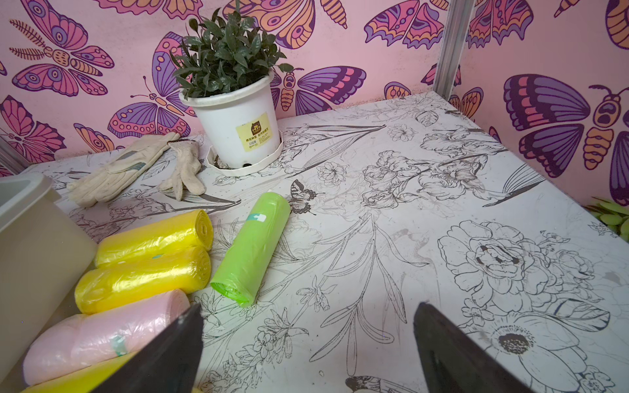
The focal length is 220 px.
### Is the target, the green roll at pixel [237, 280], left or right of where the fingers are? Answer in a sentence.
The lateral correction needed for the green roll is to the left.

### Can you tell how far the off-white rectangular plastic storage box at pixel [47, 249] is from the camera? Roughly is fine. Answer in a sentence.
The camera sees the off-white rectangular plastic storage box at a depth of 23 cm.

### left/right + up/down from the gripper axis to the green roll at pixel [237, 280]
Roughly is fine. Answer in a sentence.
To line the gripper up with the green roll at pixel [237, 280] in its own frame, it should move 8 cm to the left and 9 cm down.

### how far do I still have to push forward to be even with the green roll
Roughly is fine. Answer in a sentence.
The gripper's remaining advance to be level with the green roll is 10 cm.

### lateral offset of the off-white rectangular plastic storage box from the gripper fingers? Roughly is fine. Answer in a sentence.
The lateral shift required before the jaws line up with the off-white rectangular plastic storage box is 27 cm to the left.

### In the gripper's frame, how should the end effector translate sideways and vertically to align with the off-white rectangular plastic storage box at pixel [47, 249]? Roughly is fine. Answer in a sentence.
The sideways and vertical offset from the gripper's axis to the off-white rectangular plastic storage box at pixel [47, 249] is 27 cm to the left and 6 cm down.

